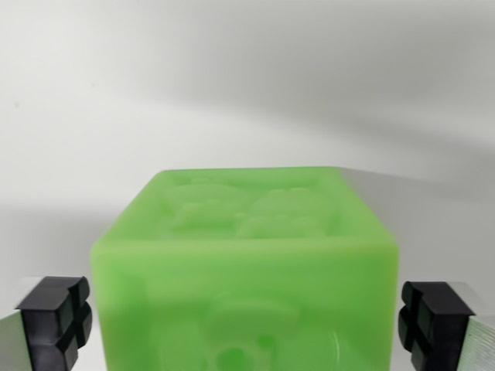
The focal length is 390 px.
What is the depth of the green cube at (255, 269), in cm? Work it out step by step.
True size ≈ 5.3 cm
Edge pixels: (93, 269), (396, 269)
Size in pixels = 396 - 93 = 303 px
Distance = focal length * true size / size in pixels = 390 * 5.3 / 303 = 6.8 cm
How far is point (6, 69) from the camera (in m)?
0.11
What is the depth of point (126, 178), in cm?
11.8
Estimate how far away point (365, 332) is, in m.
0.07
